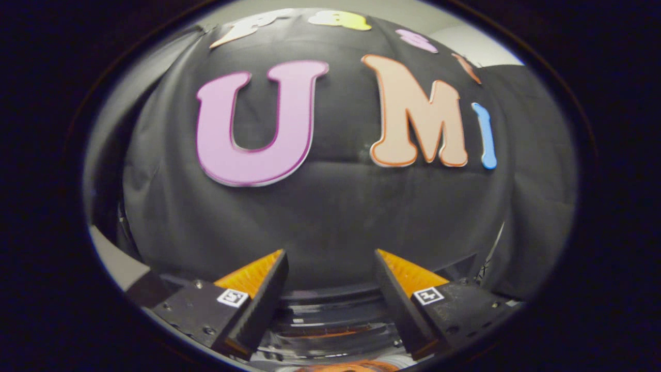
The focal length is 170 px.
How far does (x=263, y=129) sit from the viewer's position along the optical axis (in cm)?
28.1

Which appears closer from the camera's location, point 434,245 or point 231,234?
point 231,234

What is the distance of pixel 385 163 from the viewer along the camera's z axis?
12.05 inches

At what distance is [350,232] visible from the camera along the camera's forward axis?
0.329 meters

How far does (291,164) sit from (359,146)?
0.430 ft

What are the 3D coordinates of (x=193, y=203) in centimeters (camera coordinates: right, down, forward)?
(-31.6, 2.8, 28.2)

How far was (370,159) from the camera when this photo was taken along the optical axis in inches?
12.15

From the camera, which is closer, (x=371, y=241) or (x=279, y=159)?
(x=279, y=159)

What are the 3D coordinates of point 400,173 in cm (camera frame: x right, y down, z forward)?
(13.6, -4.4, 32.1)

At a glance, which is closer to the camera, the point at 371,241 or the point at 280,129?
the point at 280,129

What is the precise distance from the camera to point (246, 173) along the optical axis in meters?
0.288

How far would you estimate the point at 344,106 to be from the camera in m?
0.287

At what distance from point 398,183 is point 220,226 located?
1.274 ft

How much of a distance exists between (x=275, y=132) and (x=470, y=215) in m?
0.566

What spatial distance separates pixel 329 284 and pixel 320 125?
0.394 meters

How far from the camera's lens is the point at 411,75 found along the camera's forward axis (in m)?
0.275

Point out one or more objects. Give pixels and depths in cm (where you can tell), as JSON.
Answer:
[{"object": "black cloth wall", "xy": [331, 217], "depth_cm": 31.9}, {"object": "washing machine", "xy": [331, 323]}, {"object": "pale ledge", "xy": [116, 261]}]

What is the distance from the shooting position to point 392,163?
0.307m
